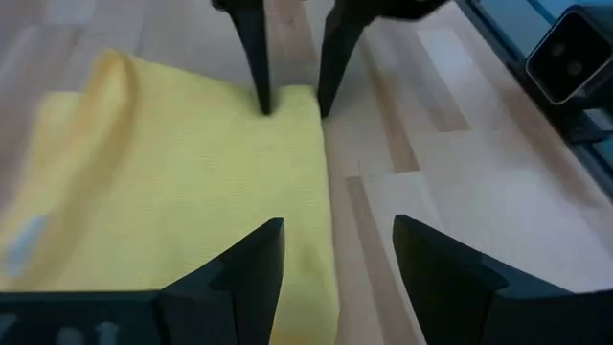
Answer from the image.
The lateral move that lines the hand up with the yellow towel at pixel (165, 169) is 8.6 cm left.
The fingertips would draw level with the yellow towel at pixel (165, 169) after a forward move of 5.8 cm.
